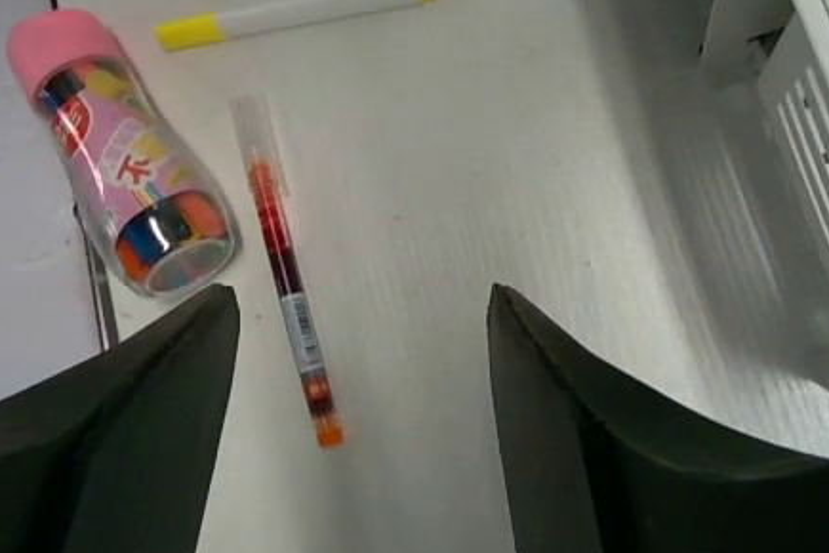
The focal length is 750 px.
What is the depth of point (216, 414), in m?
0.132
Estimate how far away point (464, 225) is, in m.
0.274
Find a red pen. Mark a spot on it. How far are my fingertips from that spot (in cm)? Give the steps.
Where the fingertips would meet: at (361, 304), depth ~ 14.9 cm
Red pen: at (250, 113), depth ~ 30.5 cm
Forward = object depth - fingertip depth = 30.5 - 14.9 = 15.6 cm
Right of the fingertips ~ -5.2 cm
Down from the fingertips ~ -6.0 cm
Total distance = sqrt(forward**2 + right**2 + down**2) = sqrt(15.6**2 + (-5.2)**2 + (-6.0)**2) = 17.5 cm
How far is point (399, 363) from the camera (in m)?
0.277
